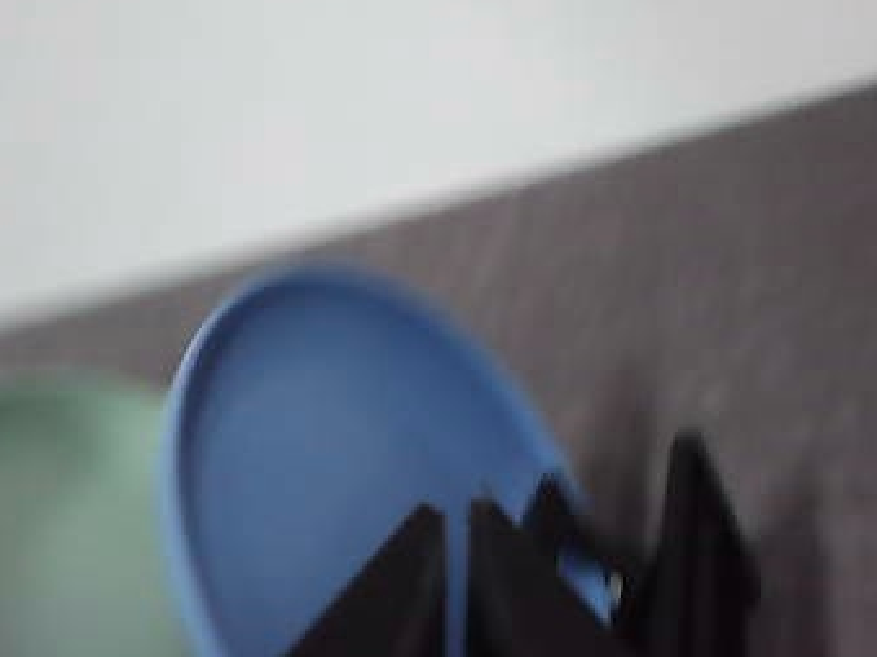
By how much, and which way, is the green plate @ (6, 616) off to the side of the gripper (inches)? Left 6.5 inches
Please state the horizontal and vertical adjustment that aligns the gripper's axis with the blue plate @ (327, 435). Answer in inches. Left 1.7 inches, down 4.9 inches
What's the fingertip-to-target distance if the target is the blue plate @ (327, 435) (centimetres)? 27.6 centimetres
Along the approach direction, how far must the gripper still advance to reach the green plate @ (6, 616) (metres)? 0.255 metres
